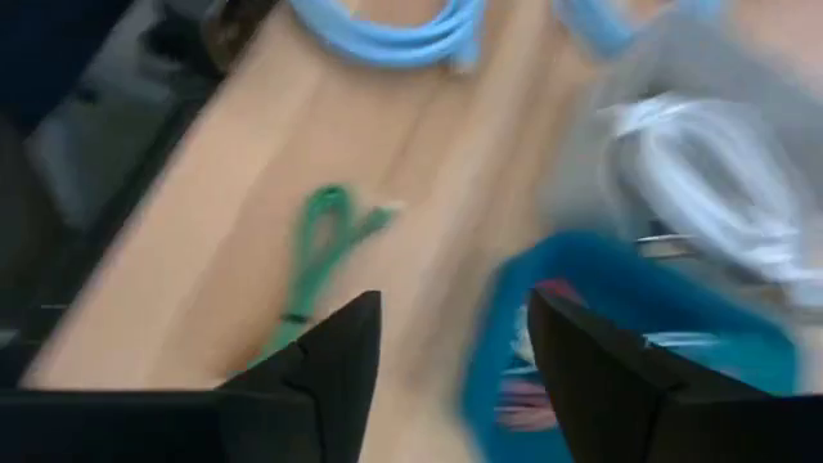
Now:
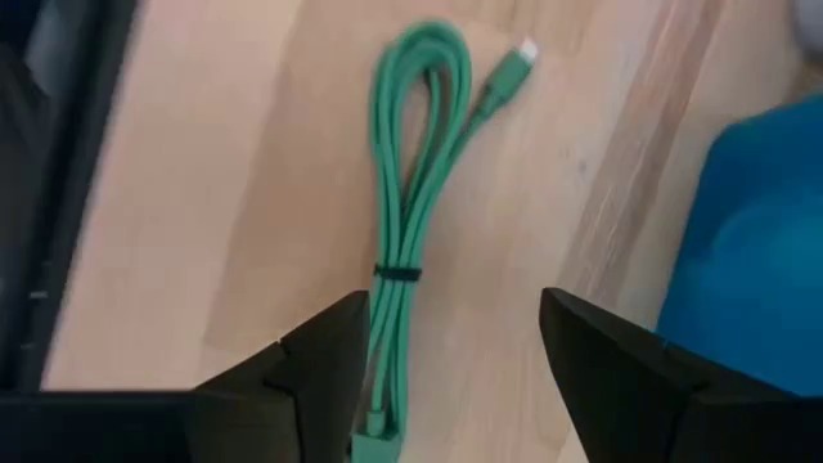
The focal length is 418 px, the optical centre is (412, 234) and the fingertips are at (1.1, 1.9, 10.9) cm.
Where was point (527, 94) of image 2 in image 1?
[390, 227]
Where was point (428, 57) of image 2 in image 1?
[335, 200]
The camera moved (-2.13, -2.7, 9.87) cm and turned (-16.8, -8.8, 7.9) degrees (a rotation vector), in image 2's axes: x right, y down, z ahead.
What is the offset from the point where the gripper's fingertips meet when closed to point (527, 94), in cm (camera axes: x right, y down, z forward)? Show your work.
Match in image 1: (390, 227)
Lens distortion: small
With the camera's turn undone = (390, 227) rotated by (16.8, 8.8, -7.9) degrees = (446, 99)
Parallax in x = 446 − 527 = -81 px
Pixels from centre = 446 − 412 = 34 px
Depth = (focal length × move right − pixels from centre × move ahead) / parallax = (418 × (-2.13) − 34 × 9.87) / (-81) = (-890.34 − 335.58) / (-81) = -1225.92 / (-81) = 15.1 cm
Right of the camera = (x − centre x) × depth / focal length = (527 − 412) × 15.1 / 418 = 4.2 cm
Down from the camera = (y − centre y) × depth / focal length = (94 − 234) × 15.1 / 418 = -5.1 cm
Offset = (right, down, depth) − fingertips = (4.2, -5.1, 15.1) − (1.1, 1.9, 10.9) = (3.1, -7.0, 4.2) cm
Between the fingers? no
